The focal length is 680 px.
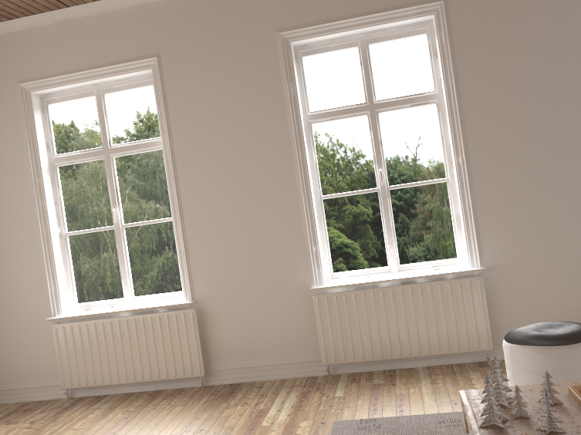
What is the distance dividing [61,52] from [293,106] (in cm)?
194

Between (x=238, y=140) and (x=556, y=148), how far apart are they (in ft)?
7.45

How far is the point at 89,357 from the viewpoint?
537 cm

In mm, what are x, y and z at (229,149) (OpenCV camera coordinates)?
(-468, -523, 5226)

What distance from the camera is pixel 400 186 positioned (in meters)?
5.24

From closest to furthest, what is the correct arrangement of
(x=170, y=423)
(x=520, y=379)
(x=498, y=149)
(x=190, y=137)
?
(x=520, y=379), (x=170, y=423), (x=498, y=149), (x=190, y=137)

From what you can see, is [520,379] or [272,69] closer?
[520,379]

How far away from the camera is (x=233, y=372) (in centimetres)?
527

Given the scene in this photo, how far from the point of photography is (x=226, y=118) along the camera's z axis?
5.22 m

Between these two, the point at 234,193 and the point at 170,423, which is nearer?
the point at 170,423

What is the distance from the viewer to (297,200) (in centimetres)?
516

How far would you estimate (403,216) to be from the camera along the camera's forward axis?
5258mm

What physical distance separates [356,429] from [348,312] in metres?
1.31

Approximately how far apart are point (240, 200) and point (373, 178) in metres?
1.03

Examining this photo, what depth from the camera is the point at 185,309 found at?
207 inches

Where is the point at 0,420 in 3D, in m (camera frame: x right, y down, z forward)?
(-2.18, 1.53, 5.03)

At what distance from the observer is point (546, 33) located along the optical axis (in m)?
4.87

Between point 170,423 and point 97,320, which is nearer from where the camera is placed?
point 170,423

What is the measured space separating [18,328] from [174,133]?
6.83 ft

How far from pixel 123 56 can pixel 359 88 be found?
186 centimetres

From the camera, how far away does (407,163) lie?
206 inches

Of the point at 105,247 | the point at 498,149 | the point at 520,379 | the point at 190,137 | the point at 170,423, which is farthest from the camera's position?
the point at 105,247

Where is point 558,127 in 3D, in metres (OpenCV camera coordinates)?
(1.86, -0.62, 4.88)
